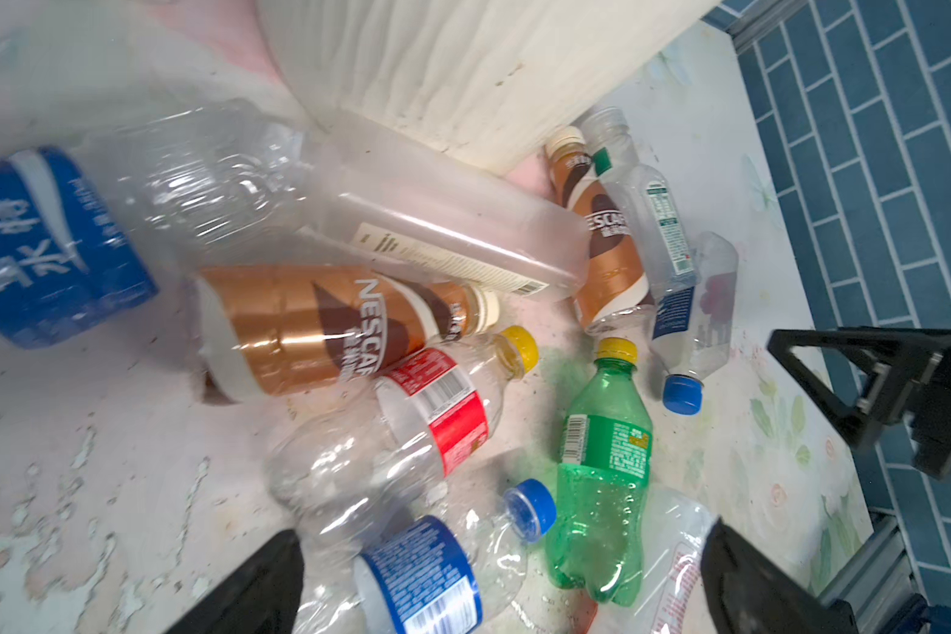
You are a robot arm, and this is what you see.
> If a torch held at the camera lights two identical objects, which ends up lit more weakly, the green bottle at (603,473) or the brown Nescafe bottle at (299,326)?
The green bottle
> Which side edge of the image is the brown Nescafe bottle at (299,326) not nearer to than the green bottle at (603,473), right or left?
Right
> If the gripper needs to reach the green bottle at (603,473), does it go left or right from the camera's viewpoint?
Right
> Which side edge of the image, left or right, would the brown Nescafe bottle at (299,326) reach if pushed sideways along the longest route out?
Right
